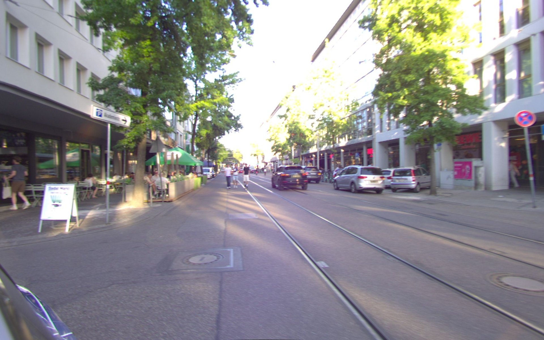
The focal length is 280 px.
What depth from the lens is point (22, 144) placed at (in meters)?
12.7

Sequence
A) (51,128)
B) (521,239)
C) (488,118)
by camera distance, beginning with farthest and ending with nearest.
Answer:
(488,118) → (51,128) → (521,239)

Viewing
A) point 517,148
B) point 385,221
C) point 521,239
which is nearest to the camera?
point 521,239

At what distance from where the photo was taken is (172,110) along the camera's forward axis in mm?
14845

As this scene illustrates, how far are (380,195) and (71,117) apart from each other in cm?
1559

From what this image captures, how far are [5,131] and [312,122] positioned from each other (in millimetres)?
24272

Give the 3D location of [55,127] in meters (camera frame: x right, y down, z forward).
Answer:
(-10.08, -1.91, 13.45)

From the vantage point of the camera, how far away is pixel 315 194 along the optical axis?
1658 centimetres

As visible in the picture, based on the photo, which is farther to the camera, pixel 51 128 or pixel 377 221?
pixel 51 128

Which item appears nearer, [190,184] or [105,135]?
[105,135]

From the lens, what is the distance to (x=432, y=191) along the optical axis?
15519 millimetres

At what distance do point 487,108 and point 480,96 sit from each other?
2.53 feet

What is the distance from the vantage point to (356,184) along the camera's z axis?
16165mm

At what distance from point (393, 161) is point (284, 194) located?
1954 cm

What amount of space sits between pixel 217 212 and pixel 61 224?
15.2 ft

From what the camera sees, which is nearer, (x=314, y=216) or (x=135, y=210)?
(x=314, y=216)

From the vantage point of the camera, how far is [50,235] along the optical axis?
685 cm

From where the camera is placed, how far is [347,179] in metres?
17.4

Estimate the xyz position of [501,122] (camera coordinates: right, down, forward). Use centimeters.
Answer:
(1298, -251, 1573)

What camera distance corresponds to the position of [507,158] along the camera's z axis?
1580 centimetres

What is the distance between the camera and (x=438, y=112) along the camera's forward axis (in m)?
14.3

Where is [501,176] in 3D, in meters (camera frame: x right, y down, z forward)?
(13.01, 0.38, 15.73)

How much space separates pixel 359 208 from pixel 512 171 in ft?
41.3
